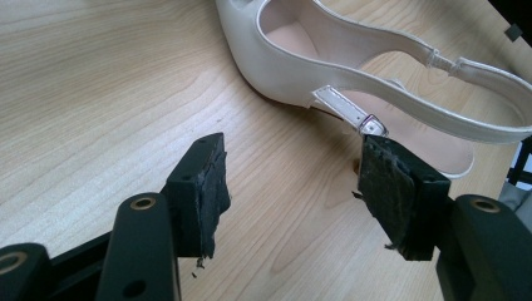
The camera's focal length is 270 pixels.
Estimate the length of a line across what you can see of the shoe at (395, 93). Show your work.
Actual span: about 18.4 cm
Edge pixels: (222, 26), (517, 140)
Span in pixels = sqrt((517 - 222)^2 + (140 - 26)^2) = 316 px
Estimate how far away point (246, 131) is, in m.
0.19
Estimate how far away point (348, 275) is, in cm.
18.2
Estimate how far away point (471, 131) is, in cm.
12.0
